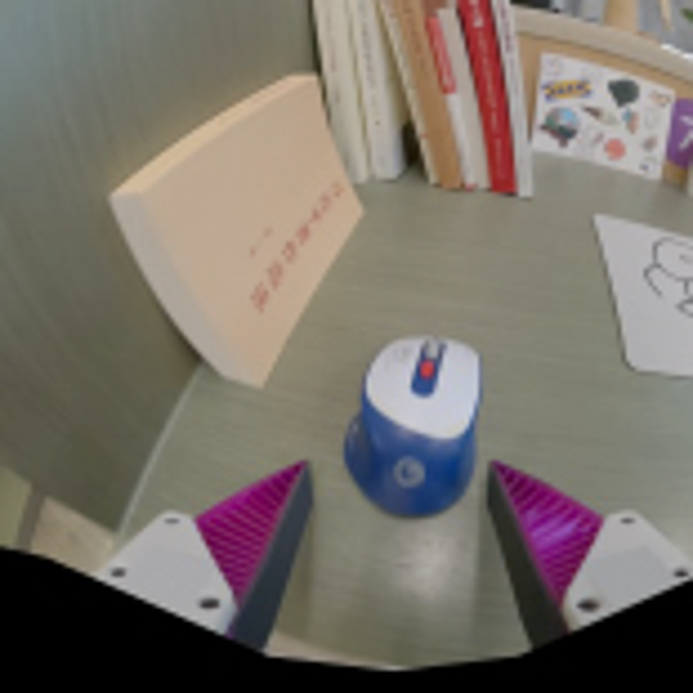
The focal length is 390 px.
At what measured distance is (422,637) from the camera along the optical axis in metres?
0.151

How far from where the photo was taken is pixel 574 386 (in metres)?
0.226

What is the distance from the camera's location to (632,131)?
0.370 meters

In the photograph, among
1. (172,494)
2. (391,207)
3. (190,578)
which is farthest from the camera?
(391,207)

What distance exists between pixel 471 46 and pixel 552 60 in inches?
7.95

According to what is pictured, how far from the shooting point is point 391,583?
0.567 ft

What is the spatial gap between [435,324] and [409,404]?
0.324ft

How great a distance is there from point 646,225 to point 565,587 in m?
0.428

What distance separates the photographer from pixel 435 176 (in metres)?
0.385

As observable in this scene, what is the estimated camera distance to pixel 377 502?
19.6 centimetres

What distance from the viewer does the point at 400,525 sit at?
0.192 m

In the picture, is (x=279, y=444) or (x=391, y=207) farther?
(x=391, y=207)

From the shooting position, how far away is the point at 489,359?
0.251 metres

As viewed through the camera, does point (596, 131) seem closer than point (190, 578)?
No

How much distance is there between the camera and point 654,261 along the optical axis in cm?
28.8

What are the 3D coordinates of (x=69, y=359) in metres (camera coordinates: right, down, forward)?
(-0.142, 0.010, 0.160)

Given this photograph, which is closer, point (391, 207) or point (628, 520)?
point (628, 520)

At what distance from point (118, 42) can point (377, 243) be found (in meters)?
0.272

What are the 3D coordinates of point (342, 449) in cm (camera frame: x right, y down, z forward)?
(-0.4, 6.0, 22.5)

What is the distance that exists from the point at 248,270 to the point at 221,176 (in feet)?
0.205

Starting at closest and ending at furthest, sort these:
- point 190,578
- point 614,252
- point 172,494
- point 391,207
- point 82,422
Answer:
point 190,578
point 82,422
point 172,494
point 614,252
point 391,207

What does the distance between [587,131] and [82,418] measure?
0.620 metres

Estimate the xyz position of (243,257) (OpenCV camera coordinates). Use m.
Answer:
(-0.066, -0.055, 0.237)
